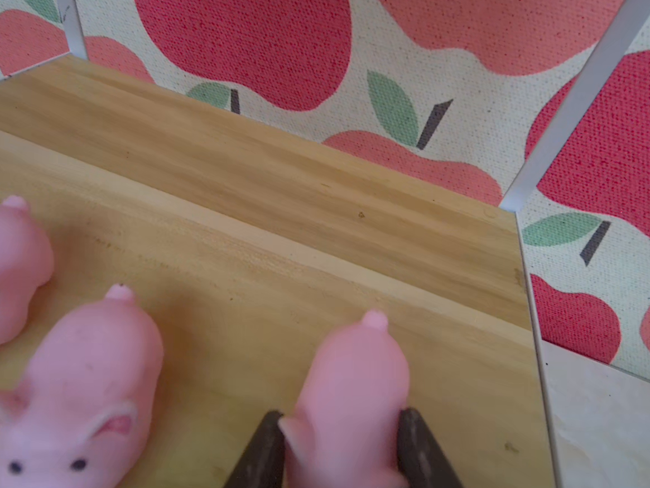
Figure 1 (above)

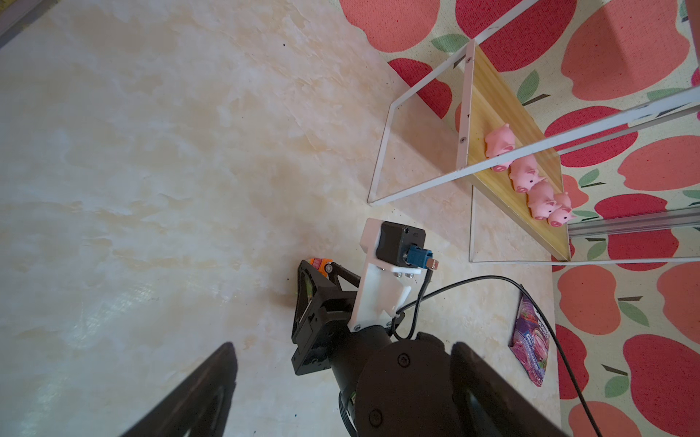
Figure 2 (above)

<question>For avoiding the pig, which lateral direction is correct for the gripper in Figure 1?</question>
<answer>right</answer>
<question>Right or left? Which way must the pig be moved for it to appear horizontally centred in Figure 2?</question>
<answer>left</answer>
